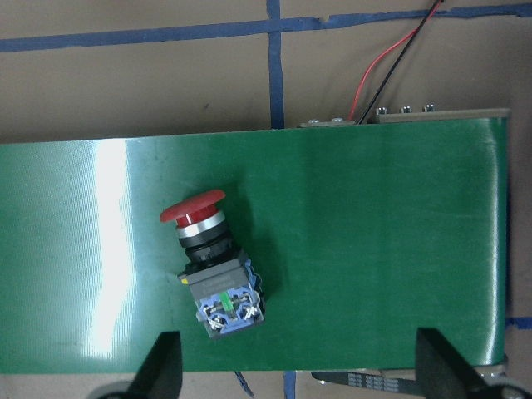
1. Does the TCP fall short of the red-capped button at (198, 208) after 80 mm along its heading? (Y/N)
N
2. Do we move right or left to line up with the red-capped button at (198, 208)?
Left
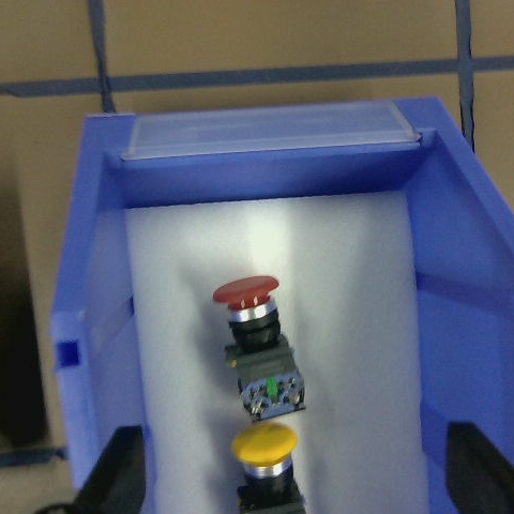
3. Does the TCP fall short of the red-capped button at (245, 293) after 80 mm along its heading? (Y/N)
Y
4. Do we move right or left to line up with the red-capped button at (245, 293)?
Left
